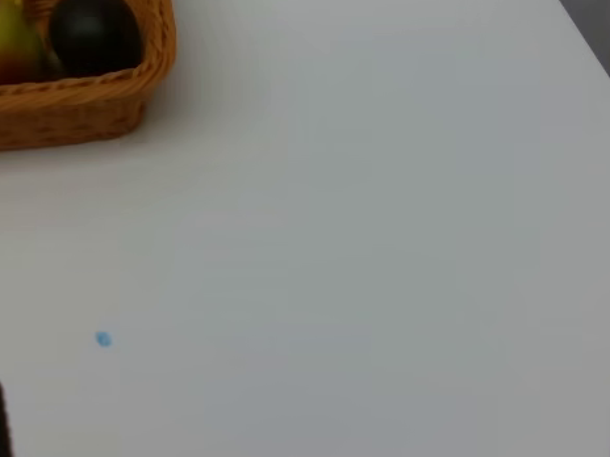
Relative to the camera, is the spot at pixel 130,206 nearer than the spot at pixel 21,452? No.
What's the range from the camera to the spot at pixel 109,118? 528 millimetres.
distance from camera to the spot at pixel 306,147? 551 millimetres.
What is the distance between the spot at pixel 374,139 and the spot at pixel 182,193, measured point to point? 140 millimetres.
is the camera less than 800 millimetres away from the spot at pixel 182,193 Yes.
